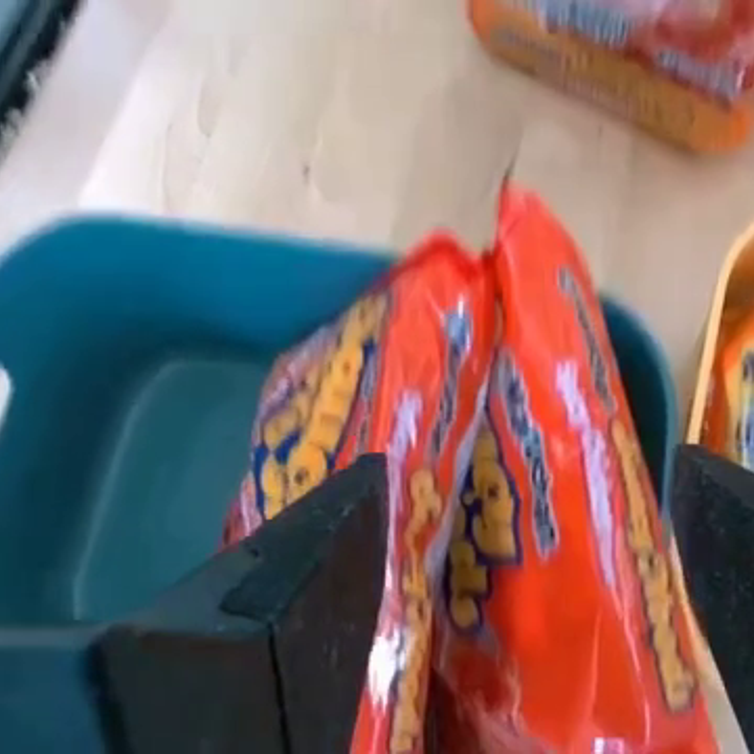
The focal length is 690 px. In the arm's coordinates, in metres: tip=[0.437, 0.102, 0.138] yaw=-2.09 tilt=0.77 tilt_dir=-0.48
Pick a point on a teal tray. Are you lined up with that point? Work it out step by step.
Teal tray: pixel (61, 398)
Going straight down, the gripper lands at: (509, 549)
Offset right in the image: about -0.148 m
Offset up in the image: about 0.059 m
Image right, in the arm's axes = (cos(yaw), sin(yaw)) = (cos(-2.09), sin(-2.09)) = (-0.496, -0.868)
Image up, in the arm's axes = (-sin(yaw), cos(yaw)) = (0.868, -0.496)
Move = offset right * image right + offset up * image up = -0.148 * (-0.496, -0.868) + 0.059 * (0.868, -0.496) = (0.125, 0.099) m
Target = tip + move = (0.437, 0.102) + (0.125, 0.099) = (0.562, 0.201) m
Length of the move = sqrt(0.125^2 + 0.099^2) = 0.159 m
Lined up (within 0.02 m)? 0.159 >= 0.02, so no
